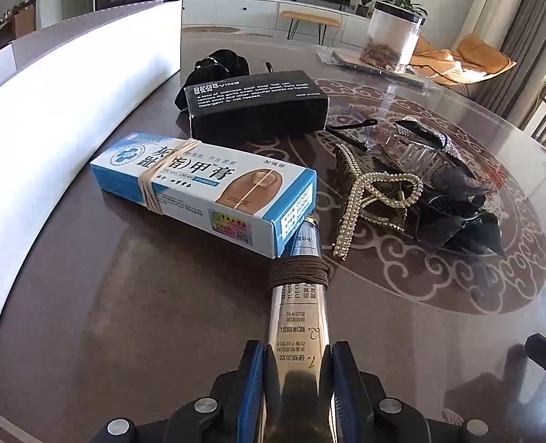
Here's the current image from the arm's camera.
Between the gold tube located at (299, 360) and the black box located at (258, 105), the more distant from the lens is the black box.
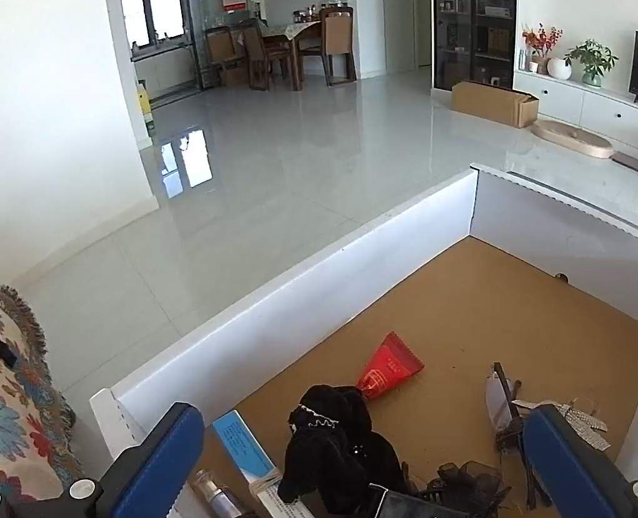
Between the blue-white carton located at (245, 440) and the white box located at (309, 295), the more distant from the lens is the white box.
